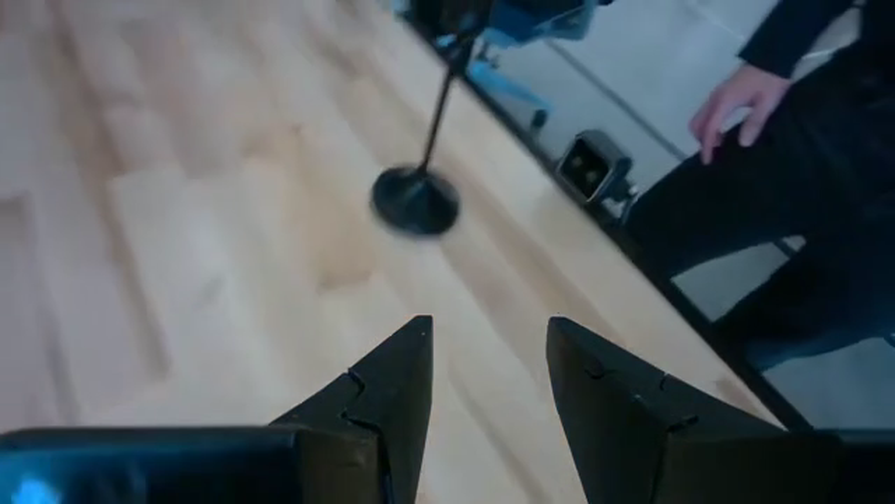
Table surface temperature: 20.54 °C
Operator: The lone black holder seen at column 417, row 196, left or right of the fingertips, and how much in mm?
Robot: left: 36
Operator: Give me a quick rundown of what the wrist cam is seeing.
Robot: The camera looks down at a pale tabletop with a dark round-based stand near its edge, and two dark gripper fingers poke in from the bottom. On the right, past the table edge, there's part of a person in dark clothes with one hand visible. The image is a bit blurry and tilted.
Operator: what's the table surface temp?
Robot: 20.54 °C
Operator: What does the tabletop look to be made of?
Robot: It looks like light-coloured wood, joined from strips.
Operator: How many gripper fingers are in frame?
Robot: Two
